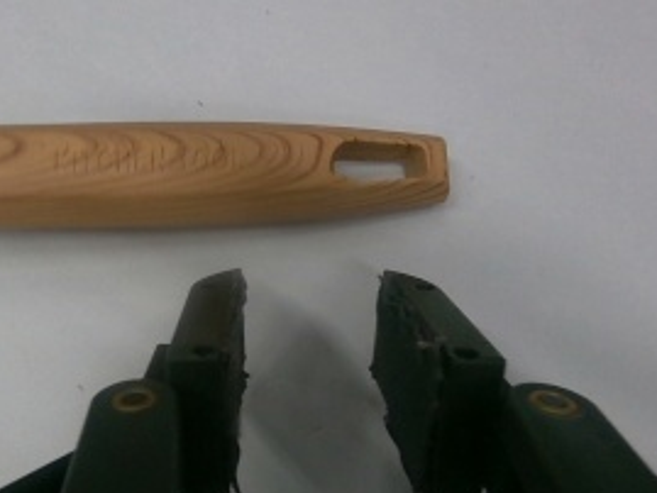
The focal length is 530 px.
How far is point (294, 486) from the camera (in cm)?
10.9
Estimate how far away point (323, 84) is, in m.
0.145
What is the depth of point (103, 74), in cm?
14.8
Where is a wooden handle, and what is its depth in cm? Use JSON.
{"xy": [89, 176], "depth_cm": 11.1}
